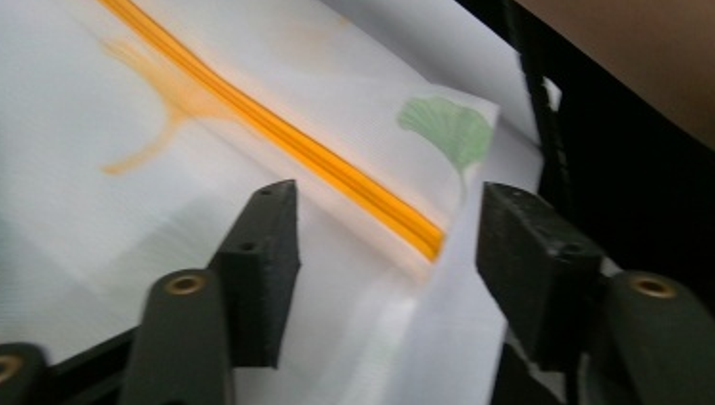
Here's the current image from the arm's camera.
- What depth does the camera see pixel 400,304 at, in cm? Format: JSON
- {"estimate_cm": 13.5}
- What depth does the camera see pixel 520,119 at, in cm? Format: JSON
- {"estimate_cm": 24.2}
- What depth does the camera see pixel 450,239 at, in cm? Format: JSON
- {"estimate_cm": 16.3}
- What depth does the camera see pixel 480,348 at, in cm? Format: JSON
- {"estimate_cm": 14.2}
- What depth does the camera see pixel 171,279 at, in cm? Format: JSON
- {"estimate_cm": 6.7}
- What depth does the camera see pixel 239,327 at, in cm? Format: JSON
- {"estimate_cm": 7.4}
